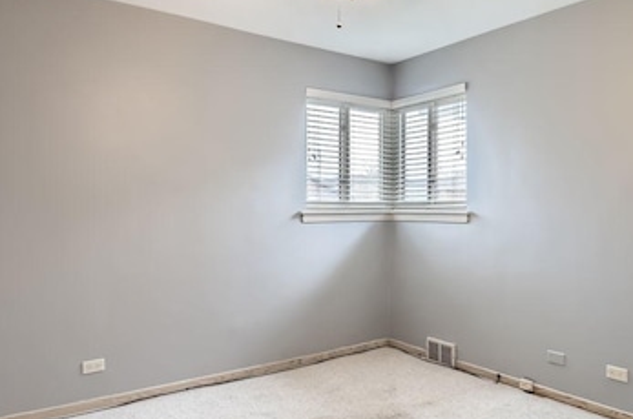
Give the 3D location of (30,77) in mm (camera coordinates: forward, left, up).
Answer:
(3359, 1711, 794)

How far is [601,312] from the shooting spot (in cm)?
319

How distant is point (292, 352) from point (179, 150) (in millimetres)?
1859

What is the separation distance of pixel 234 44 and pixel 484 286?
2.68m

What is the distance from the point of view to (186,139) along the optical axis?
3882mm

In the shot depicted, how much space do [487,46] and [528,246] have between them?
62.2 inches

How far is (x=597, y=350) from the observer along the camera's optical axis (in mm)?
3204

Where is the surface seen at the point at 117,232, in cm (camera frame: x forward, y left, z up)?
(363, 131, -16)

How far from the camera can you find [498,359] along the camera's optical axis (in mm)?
3849

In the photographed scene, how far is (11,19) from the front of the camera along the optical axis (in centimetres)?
331

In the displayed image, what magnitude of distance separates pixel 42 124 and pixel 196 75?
3.47 ft

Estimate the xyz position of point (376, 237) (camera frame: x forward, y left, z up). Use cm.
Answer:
(484, -58, -27)

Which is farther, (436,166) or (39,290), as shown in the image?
(436,166)

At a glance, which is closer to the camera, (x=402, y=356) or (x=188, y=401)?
(x=188, y=401)

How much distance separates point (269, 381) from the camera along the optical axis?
13.0 feet

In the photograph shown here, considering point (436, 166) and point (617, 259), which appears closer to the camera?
point (617, 259)

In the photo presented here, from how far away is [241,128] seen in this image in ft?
13.5

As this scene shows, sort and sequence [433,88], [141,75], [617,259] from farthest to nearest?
1. [433,88]
2. [141,75]
3. [617,259]

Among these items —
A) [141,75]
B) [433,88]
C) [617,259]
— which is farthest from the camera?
[433,88]

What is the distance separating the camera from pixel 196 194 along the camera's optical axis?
12.9ft

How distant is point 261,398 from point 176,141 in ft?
6.25

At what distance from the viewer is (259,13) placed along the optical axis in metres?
3.72

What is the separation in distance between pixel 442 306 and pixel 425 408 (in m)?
1.17
